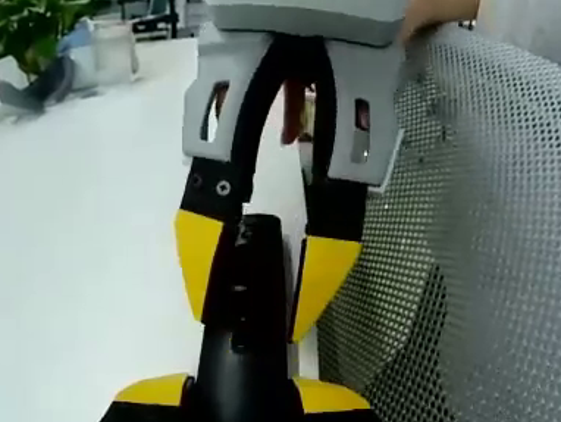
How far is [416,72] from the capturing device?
0.187 m

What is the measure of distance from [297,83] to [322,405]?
0.444 ft

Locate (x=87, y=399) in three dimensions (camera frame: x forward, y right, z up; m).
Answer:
(0.101, -0.085, -0.085)

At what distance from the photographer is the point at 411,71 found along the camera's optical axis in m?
0.191

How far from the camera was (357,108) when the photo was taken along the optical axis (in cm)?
11.5

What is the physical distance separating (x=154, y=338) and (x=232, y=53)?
0.135 metres

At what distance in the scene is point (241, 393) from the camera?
0.324 feet

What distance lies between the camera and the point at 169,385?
83 mm

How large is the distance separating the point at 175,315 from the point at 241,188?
0.253 feet

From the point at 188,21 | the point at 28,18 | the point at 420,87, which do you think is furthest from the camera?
the point at 188,21

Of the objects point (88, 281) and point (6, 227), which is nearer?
point (88, 281)

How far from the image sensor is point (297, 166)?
0.930 ft

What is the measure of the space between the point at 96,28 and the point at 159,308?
58.1cm

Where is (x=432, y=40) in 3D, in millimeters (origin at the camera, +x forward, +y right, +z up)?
(172, 107, 116)

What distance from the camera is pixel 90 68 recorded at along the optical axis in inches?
19.48

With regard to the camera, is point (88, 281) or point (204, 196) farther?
point (88, 281)

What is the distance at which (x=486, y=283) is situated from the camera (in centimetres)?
11.8

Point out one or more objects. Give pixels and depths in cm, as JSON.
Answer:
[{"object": "dark remote control", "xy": [241, 359], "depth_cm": 11.1}, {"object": "potted plant", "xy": [33, 13], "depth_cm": 35.1}]
